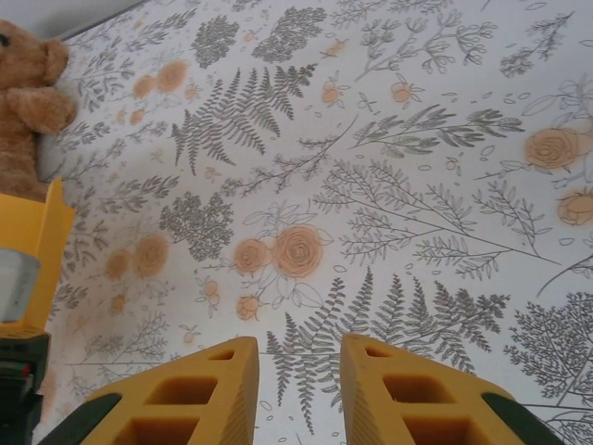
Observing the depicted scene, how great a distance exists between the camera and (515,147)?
227 mm

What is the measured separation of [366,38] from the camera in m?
0.297

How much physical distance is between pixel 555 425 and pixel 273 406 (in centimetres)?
16.2

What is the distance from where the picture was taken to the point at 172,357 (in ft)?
0.956

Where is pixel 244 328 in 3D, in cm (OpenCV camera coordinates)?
(-4.0, 8.0, 27.2)

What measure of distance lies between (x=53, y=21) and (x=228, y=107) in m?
0.416

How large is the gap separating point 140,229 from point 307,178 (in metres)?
0.173

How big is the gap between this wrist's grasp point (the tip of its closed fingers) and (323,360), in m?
0.160

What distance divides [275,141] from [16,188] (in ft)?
0.858

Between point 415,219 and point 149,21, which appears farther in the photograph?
point 149,21

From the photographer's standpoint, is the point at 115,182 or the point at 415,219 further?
the point at 115,182

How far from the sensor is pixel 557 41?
0.234 meters

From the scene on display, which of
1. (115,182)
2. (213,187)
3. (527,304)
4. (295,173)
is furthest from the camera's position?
(115,182)

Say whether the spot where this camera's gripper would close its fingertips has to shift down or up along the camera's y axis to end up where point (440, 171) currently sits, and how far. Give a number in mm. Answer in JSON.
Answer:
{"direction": "up", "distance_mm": 68}

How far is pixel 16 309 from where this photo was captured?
0.211 meters

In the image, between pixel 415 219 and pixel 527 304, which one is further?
pixel 415 219

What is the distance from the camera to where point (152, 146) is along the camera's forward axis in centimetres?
37.1

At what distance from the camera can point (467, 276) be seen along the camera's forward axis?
219 millimetres

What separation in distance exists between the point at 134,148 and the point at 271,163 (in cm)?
17.1

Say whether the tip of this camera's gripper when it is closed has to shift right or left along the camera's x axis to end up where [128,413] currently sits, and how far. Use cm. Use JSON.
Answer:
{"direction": "left", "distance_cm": 2.8}

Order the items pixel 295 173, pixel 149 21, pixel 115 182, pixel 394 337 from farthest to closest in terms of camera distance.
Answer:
pixel 149 21 → pixel 115 182 → pixel 295 173 → pixel 394 337

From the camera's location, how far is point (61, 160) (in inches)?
17.07

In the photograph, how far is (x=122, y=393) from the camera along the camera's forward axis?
6.5 cm

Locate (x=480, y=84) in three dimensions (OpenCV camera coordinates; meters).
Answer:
(0.125, -0.093, 0.247)

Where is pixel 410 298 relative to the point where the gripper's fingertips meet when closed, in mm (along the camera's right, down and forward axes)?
(71, 14, 135)

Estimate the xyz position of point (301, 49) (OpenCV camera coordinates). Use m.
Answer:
(0.004, -0.153, 0.323)

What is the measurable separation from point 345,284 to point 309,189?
78 mm
